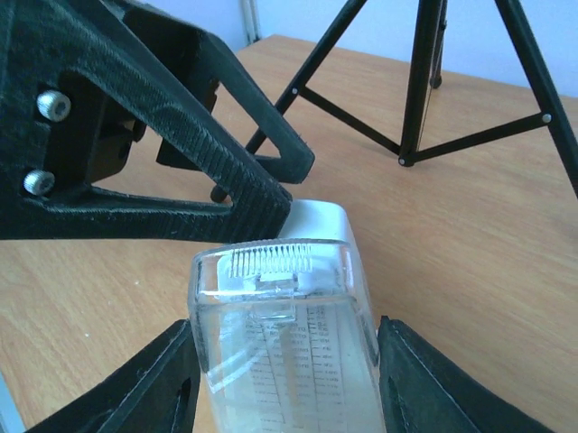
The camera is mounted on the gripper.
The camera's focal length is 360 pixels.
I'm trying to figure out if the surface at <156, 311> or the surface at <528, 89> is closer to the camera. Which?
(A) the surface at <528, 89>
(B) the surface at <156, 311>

(B) the surface at <156, 311>

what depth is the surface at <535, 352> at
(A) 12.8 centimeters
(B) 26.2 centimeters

(B) 26.2 centimeters

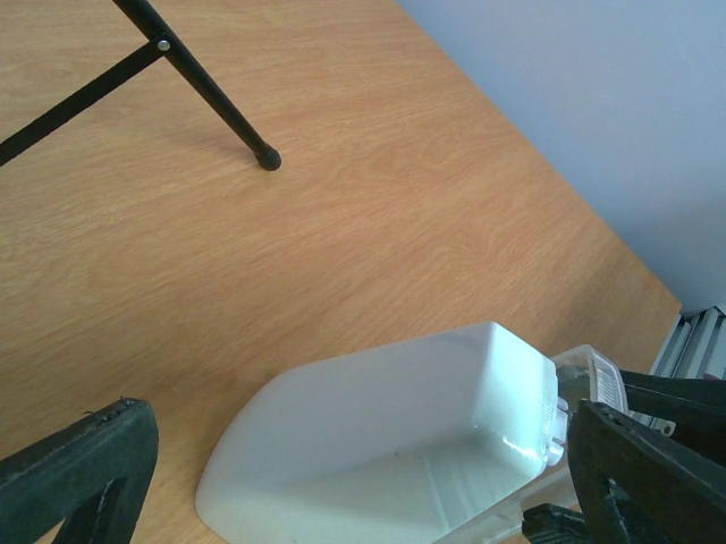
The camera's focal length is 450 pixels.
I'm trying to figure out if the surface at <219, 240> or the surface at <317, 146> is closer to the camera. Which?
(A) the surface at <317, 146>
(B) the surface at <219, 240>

(B) the surface at <219, 240>

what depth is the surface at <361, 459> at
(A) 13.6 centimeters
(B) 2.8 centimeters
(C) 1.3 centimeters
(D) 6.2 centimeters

(A) 13.6 centimeters

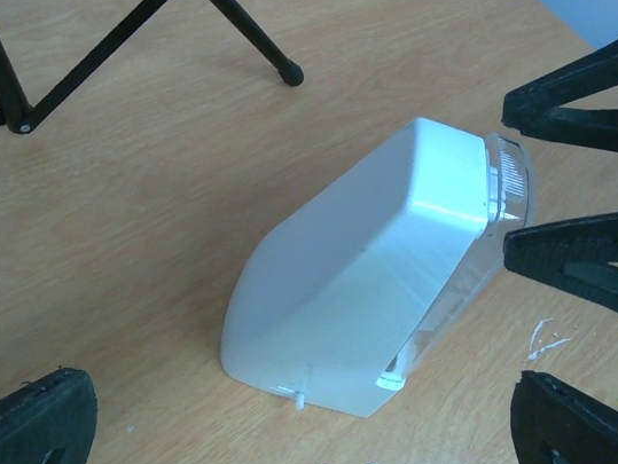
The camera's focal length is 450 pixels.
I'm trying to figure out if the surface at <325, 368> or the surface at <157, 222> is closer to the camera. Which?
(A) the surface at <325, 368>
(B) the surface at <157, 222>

(A) the surface at <325, 368>

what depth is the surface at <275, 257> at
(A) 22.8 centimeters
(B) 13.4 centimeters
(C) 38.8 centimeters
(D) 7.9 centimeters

(A) 22.8 centimeters

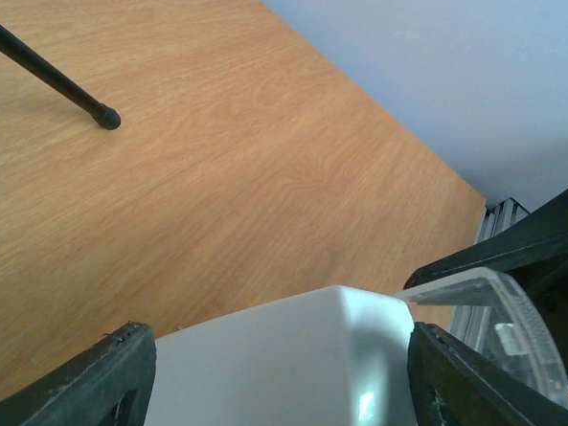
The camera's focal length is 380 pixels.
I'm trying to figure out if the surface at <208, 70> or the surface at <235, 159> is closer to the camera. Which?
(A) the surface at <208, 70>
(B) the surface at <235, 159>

(B) the surface at <235, 159>

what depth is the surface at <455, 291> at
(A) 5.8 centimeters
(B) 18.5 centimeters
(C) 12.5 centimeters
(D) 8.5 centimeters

(C) 12.5 centimeters

